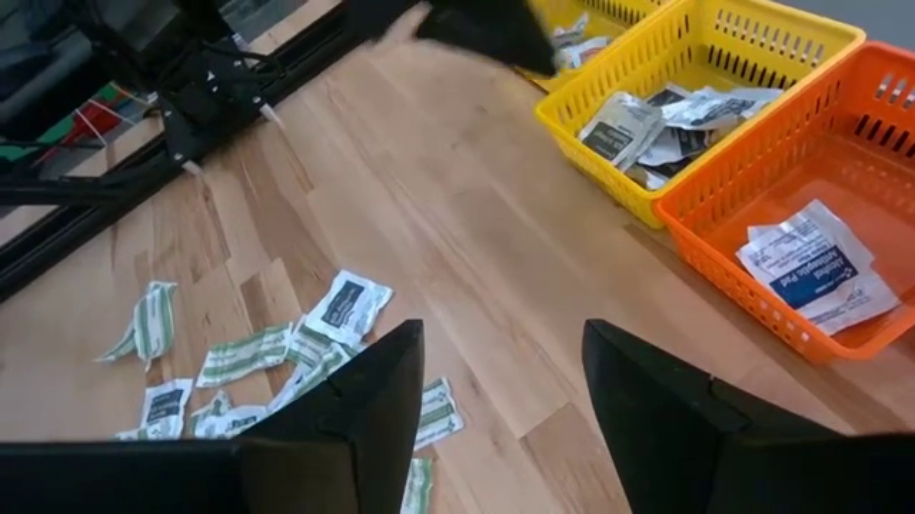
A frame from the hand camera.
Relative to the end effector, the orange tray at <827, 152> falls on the right.
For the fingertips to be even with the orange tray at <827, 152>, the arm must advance 19.0 cm.
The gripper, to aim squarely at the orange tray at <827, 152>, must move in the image up.
